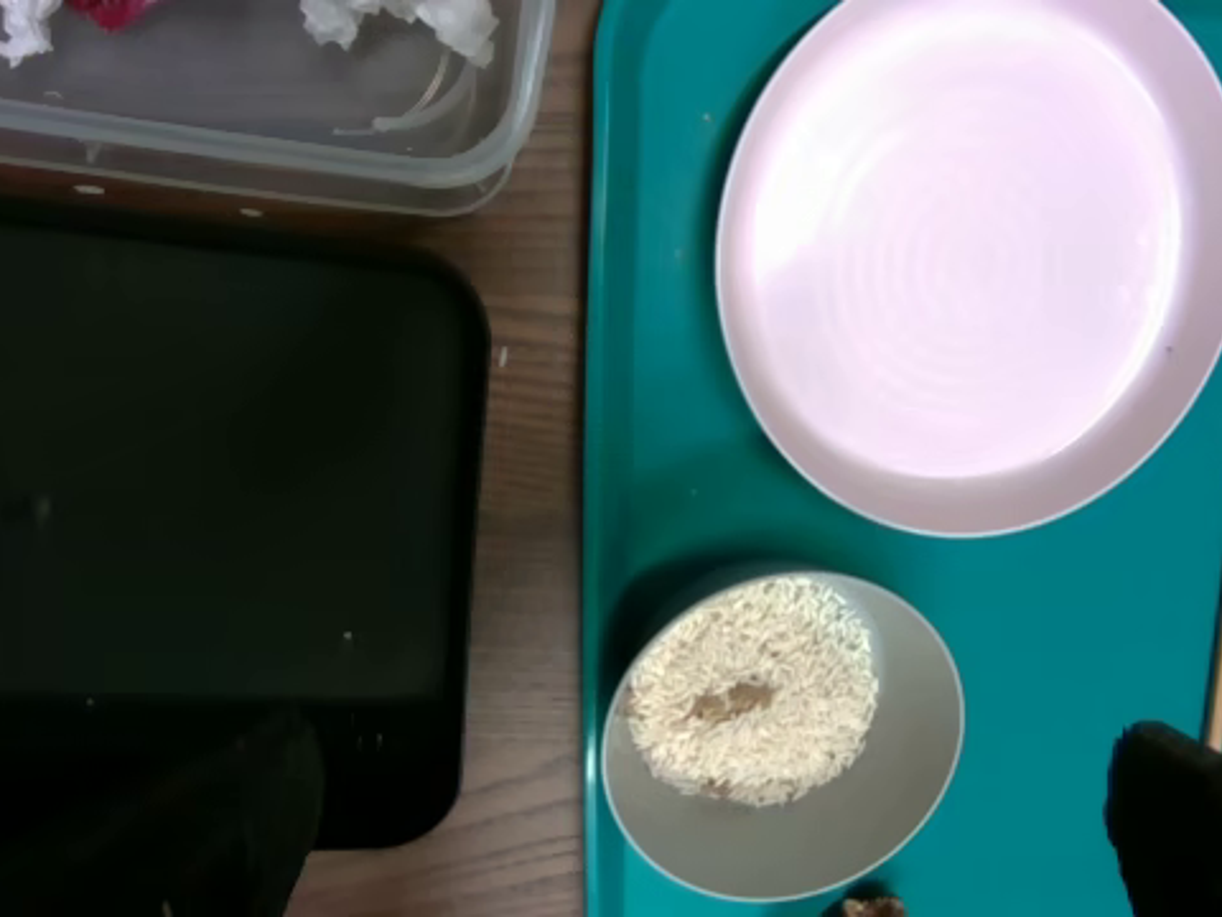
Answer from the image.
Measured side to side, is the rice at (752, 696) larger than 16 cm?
no
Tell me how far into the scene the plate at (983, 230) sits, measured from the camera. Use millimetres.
about 280 mm
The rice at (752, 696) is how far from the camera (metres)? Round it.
about 0.29 m
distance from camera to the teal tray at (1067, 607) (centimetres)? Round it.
about 33 cm
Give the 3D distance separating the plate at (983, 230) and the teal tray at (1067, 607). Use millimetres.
about 154 mm
